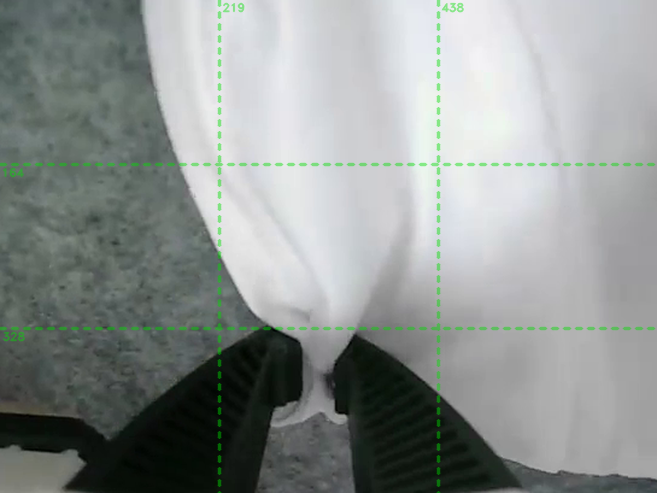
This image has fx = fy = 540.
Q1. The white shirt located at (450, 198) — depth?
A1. Approximately 0.095 m.

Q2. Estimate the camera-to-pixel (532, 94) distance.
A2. Approximately 0.087 m.

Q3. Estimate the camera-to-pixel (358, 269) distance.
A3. Approximately 0.103 m.

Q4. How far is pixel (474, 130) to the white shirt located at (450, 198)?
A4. Approximately 0.012 m.

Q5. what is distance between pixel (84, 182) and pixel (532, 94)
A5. Approximately 0.080 m.

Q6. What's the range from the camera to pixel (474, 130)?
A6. Approximately 0.092 m.

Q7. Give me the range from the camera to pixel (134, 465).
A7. Approximately 0.085 m.

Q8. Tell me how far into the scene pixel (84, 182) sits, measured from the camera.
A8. Approximately 0.102 m.

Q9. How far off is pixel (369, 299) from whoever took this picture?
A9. Approximately 0.107 m.

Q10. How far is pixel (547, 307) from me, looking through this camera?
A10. Approximately 0.107 m.

